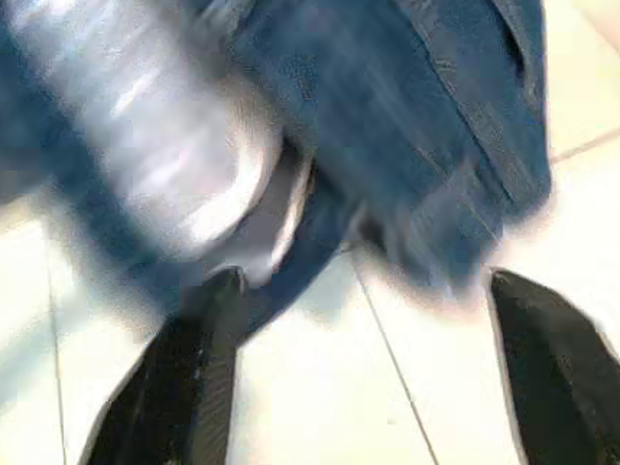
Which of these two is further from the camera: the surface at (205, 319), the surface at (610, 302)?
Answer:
The surface at (610, 302)
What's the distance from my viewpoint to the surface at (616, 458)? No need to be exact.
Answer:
About 68 mm
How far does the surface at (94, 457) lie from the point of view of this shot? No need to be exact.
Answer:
About 73 mm
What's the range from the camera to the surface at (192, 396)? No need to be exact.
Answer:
About 80 mm
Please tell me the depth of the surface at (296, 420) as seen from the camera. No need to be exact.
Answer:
About 891 mm
